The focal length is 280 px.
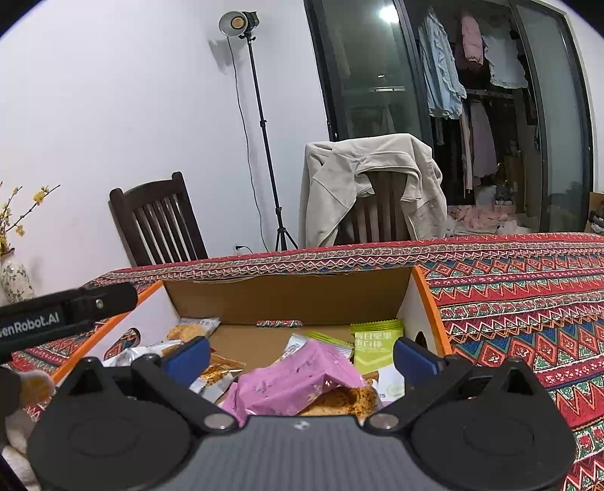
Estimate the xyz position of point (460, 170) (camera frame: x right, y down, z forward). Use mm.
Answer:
(1742, -1122, 2594)

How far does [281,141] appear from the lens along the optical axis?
1.597 meters

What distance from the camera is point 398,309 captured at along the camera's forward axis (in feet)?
0.976

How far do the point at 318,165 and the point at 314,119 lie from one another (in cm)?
79.7

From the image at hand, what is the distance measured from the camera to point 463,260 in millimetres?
416

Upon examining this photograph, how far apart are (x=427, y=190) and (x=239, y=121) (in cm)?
122.5

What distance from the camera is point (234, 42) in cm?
128.5

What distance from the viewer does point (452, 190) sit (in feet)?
9.061

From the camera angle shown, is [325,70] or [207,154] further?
[325,70]

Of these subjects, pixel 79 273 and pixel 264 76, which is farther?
pixel 264 76

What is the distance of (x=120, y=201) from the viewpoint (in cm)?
70.7

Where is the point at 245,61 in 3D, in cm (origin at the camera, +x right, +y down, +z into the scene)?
(-35.8, -131.2, 135.6)

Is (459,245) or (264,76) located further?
(264,76)

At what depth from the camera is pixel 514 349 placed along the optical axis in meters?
0.219

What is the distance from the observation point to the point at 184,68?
1.024 meters

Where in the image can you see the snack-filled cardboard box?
(286, 295)

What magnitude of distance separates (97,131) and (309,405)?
3.136 ft

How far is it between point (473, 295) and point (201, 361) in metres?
0.339
